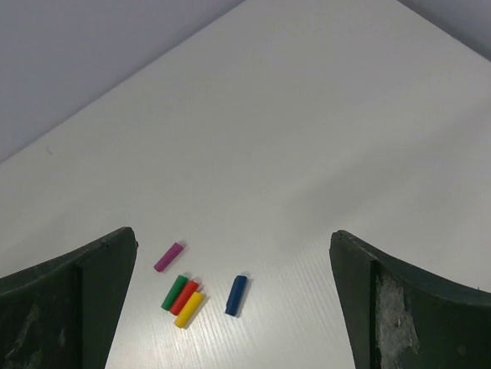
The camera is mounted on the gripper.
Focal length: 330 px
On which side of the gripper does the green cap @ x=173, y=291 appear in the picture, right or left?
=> Left
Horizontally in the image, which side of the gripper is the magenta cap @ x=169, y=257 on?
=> Left
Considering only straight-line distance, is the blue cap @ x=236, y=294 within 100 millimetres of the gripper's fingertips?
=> No
